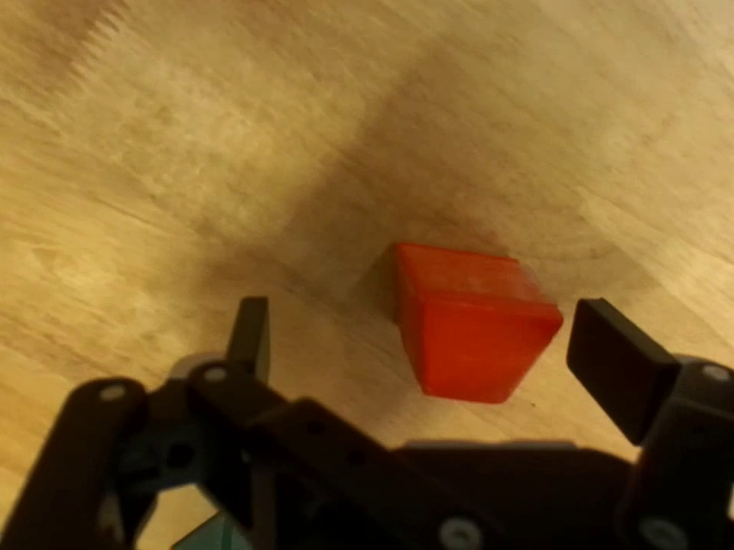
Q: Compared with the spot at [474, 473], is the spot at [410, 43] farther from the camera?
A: Yes.
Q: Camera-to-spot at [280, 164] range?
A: It's about 16.3 centimetres away.
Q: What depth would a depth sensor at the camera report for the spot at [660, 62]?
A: About 16.6 centimetres.
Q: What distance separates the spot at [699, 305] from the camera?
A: It's roughly 19.9 centimetres from the lens.
